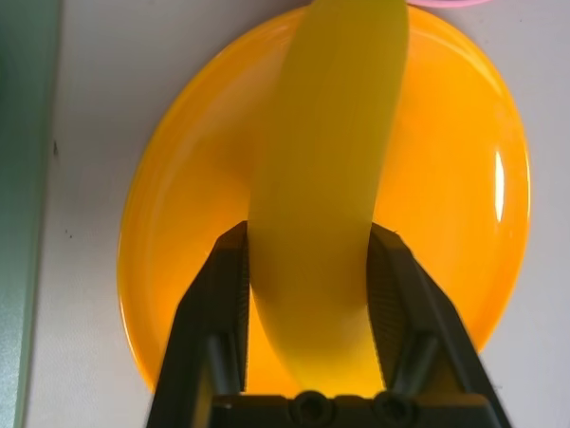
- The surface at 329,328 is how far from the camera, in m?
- It's roughly 0.115 meters from the lens.
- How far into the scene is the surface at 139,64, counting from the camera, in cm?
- That's 12.7 centimeters.
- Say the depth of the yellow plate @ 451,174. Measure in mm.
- The camera is 184 millimeters from the yellow plate @ 451,174.
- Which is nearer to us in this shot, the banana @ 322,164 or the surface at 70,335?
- The banana @ 322,164 is nearer the lens.
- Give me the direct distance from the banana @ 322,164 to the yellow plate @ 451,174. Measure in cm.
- ~11.1 centimeters
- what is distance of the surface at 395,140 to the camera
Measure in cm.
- I'd estimate 16.8 centimeters.
